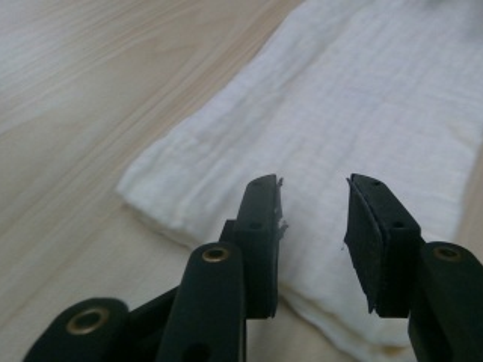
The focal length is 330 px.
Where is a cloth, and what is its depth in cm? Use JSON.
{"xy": [363, 94], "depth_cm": 19.6}
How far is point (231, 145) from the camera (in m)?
0.163
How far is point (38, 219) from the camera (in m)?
0.131
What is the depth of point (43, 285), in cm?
11.9
